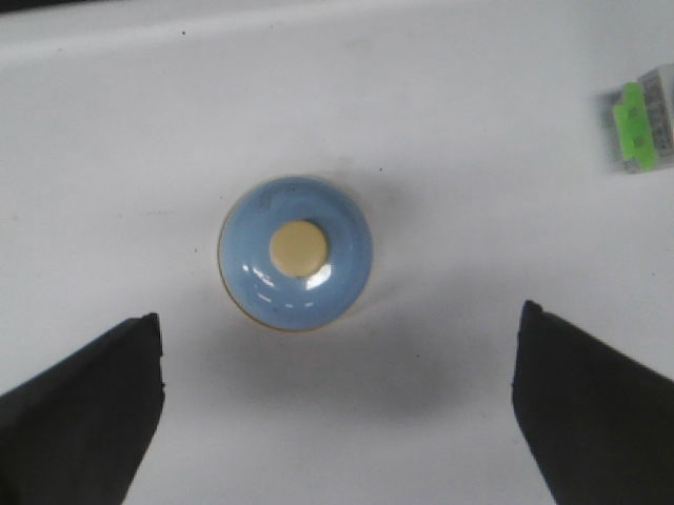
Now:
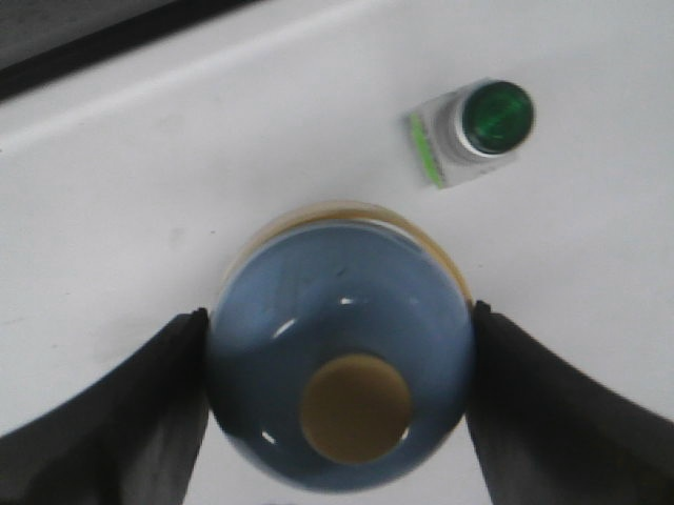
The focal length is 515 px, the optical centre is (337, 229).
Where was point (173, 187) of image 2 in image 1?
[350, 111]
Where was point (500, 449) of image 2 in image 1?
on the gripper
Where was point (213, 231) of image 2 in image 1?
[379, 165]
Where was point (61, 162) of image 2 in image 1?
[247, 61]
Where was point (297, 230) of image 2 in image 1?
moved
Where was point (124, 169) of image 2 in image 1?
[307, 82]
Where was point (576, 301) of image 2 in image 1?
out of view
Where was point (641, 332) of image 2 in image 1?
out of view
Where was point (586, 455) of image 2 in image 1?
on the gripper
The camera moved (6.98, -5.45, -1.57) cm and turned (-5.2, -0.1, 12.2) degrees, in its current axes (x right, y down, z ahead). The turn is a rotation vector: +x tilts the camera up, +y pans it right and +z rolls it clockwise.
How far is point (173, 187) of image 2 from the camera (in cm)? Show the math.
Same point in image 1: (350, 111)
Lens distortion: small
Corrected for the turn = (350, 111) rotated by (5.2, 0.1, -12.2) degrees = (320, 61)
Parallax in x = 320 - 173 = 147 px
Pixels from centre = 320 - 337 = -17 px
Depth = (focal length · move right - pixels from centre · move ahead) / parallax = (515 · 6.98 - (-17) · (-1.57)) / 147 = (3594.7 - 26.69) / 147 = 3568.01 / 147 = 24.3 cm
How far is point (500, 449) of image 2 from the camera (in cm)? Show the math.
Same point in image 1: it moves with the camera, so can't triangulate
Depth by eye ≈ 9.8 cm
